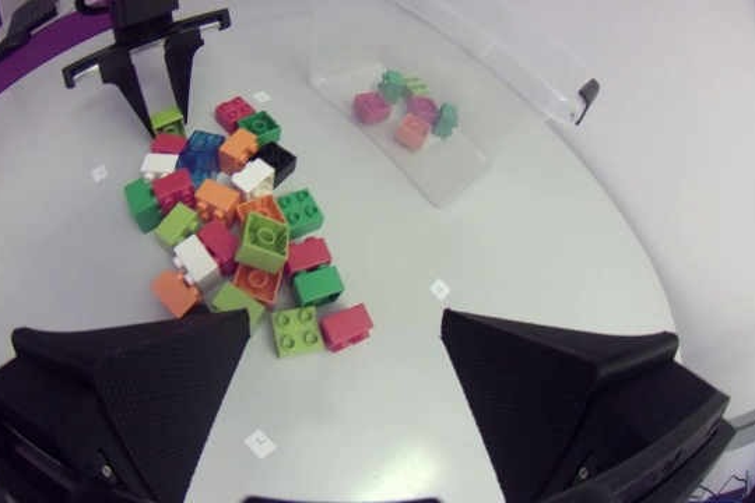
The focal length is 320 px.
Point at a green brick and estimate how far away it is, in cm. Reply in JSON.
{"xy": [295, 323], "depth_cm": 21.0}
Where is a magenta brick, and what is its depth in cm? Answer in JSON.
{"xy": [369, 104], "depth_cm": 30.4}
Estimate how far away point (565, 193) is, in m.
0.407
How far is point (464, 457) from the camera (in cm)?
20.5
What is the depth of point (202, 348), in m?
0.070
